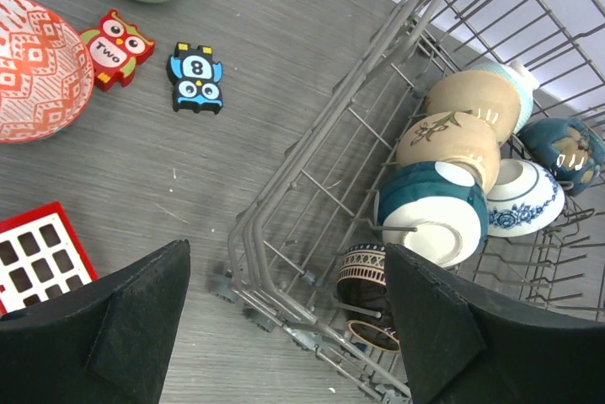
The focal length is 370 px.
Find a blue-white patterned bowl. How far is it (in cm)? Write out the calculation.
Location: (527, 197)
Opposite edges: (526, 160), (526, 234)
Size in pixels = 234 − 160 = 74 px
Actual size ≈ 9.0 cm
Depth = focal length × actual size / size in pixels = 370 × 9.0 / 74 = 45.0 cm
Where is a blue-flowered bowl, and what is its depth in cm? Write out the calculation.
Location: (564, 145)
Opposite edges: (540, 119), (595, 177)
Size in pixels = √((595 − 540)² + (177 − 119)²) = 80 px
Actual size ≈ 10.3 cm
Depth = focal length × actual size / size in pixels = 370 × 10.3 / 80 = 47.6 cm
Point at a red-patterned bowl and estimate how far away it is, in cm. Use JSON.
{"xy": [13, 59], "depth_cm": 30.1}
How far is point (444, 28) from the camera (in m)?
0.605
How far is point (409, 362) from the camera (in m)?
0.117
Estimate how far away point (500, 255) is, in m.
0.551
